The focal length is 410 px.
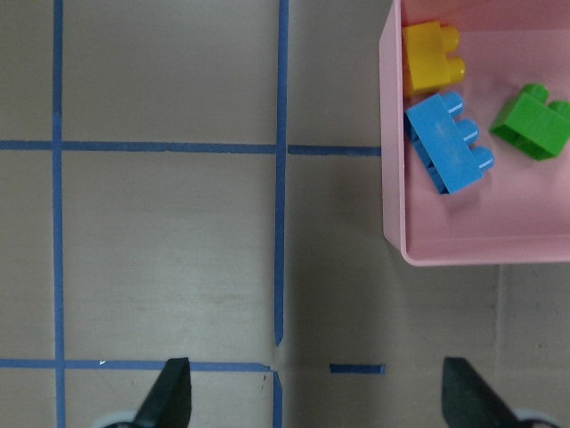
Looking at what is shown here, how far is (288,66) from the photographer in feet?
1.444

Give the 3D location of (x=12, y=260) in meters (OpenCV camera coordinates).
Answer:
(-0.301, 0.049, 0.451)

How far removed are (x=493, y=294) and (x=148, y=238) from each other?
380mm

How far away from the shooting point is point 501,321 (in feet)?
1.475

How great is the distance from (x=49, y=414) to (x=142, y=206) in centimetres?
25.5

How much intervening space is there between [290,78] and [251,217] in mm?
154

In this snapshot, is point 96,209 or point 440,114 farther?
point 96,209

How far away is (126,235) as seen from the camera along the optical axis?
44.9 centimetres

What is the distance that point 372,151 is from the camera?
0.444m

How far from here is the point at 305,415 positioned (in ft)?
1.495

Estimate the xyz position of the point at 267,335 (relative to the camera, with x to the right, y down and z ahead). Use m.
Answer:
(-0.022, 0.131, 0.452)

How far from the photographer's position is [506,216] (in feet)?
1.456

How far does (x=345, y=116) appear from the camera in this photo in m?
0.442

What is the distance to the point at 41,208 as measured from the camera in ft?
1.469

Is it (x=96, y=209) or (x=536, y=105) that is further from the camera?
(x=96, y=209)

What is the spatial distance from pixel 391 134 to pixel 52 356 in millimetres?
429

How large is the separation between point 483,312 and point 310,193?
0.228 m

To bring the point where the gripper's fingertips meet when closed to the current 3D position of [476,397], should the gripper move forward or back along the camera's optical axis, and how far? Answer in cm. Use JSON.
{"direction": "back", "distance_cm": 4.1}

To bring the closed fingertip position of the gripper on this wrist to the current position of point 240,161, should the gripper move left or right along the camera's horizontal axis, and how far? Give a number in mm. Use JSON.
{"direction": "left", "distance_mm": 62}

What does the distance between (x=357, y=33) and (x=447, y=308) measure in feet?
1.021

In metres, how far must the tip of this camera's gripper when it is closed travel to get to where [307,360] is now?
0.310

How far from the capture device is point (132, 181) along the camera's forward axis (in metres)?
0.446

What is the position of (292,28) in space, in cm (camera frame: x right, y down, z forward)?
(0.6, -19.8, 43.8)

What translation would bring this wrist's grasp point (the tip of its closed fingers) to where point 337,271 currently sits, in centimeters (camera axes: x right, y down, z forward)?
(4.3, 0.3, 28.9)

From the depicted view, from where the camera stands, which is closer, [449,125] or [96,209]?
[449,125]
